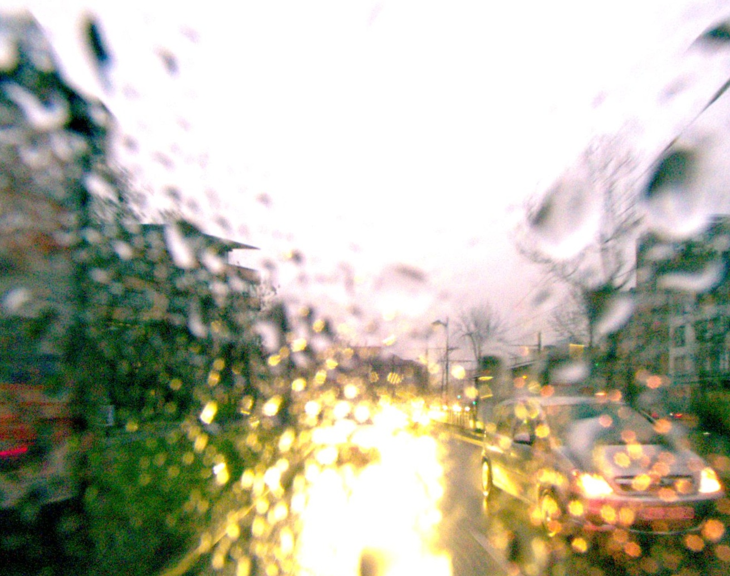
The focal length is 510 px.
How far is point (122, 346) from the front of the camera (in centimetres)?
3232

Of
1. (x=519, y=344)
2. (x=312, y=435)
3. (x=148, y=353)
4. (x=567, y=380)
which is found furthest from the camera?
(x=519, y=344)

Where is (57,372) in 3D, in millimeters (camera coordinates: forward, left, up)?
(4300, 2699, -730)

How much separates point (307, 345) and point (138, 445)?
4780cm

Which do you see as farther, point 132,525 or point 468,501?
point 468,501

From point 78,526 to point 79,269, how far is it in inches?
90.3

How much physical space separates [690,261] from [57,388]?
94.8ft

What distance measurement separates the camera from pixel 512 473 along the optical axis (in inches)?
245

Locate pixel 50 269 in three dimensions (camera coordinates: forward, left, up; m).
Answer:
(4.47, 2.74, 0.15)

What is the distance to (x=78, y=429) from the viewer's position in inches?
173

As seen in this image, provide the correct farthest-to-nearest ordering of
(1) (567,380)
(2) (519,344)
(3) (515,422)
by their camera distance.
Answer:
(2) (519,344) → (1) (567,380) → (3) (515,422)

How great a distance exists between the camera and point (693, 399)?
56640 mm

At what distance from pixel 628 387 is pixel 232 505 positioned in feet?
245

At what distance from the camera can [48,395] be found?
4260 mm

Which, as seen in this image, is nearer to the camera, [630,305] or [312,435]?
[312,435]

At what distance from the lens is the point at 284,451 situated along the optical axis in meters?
15.4

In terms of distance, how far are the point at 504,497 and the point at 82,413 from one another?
5364 mm

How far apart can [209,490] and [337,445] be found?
558cm

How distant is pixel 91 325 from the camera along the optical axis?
15.1 feet

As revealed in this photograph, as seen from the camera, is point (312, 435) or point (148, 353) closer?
point (312, 435)

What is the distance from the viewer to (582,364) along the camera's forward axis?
14193mm

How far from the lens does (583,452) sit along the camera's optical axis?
231 inches

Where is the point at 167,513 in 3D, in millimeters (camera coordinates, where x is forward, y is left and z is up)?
(6456, 2755, -3097)
